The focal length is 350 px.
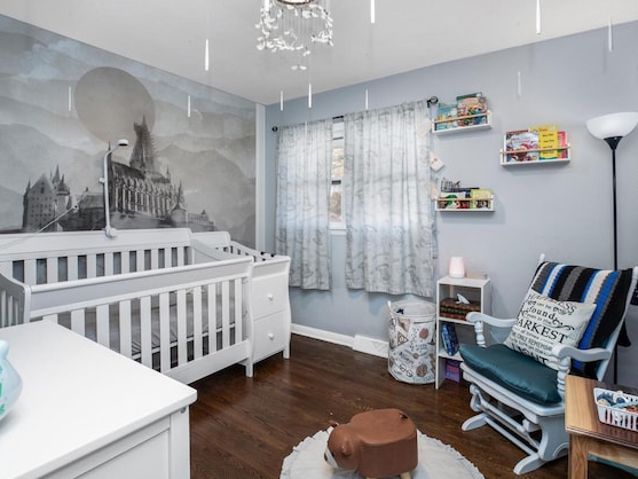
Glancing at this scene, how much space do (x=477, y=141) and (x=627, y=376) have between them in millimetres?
1803

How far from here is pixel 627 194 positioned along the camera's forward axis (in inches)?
80.9

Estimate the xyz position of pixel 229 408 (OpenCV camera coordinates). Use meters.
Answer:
(-0.54, 1.02, 2.14)

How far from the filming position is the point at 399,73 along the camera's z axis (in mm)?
2878

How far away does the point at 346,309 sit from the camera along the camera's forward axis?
324cm

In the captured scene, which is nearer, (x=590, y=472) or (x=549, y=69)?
(x=590, y=472)

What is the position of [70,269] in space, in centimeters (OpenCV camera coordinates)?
(-165, 20, 240)

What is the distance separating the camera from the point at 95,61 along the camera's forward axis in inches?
99.4

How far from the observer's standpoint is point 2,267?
2124mm

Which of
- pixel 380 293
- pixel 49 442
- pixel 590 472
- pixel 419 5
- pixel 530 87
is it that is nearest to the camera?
pixel 49 442

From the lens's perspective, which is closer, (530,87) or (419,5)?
(419,5)

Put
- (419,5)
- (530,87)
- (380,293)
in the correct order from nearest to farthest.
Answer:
(419,5) < (530,87) < (380,293)

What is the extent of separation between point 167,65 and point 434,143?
2.20 m

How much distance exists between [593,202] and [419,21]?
158cm

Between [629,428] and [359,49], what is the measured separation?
98.6 inches

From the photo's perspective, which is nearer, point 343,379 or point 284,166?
point 343,379

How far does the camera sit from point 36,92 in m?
2.28

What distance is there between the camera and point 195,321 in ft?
7.31

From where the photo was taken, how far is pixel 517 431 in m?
1.77

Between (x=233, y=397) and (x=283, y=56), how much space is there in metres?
2.43

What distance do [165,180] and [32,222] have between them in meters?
0.93

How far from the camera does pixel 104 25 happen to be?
226 cm

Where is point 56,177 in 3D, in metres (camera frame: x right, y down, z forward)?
(-1.72, -0.41, 2.38)
